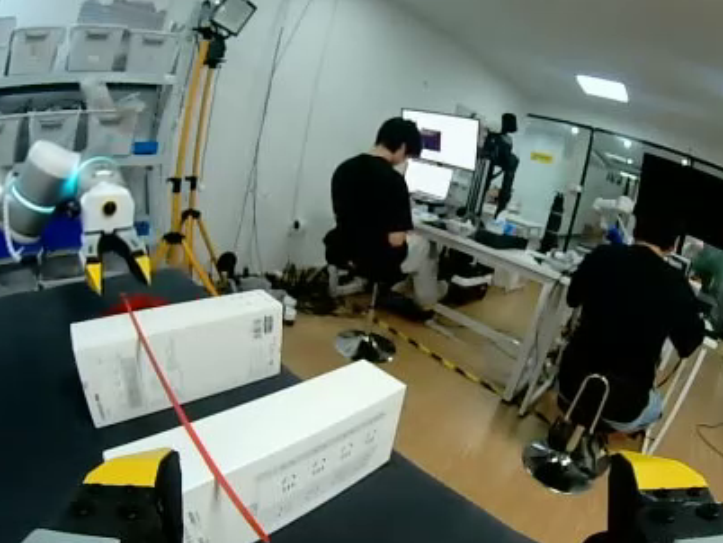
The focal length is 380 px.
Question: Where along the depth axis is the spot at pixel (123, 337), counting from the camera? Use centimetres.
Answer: 34.8 centimetres.

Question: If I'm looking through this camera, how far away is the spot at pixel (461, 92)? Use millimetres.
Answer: 4127 millimetres.

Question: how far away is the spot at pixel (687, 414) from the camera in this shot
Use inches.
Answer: 69.6 inches.

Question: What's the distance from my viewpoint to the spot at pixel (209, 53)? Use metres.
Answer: 1.644 metres.

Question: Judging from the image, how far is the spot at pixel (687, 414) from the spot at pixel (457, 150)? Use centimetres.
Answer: 249.2 centimetres.

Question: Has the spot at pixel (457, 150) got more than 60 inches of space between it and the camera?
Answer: Yes.

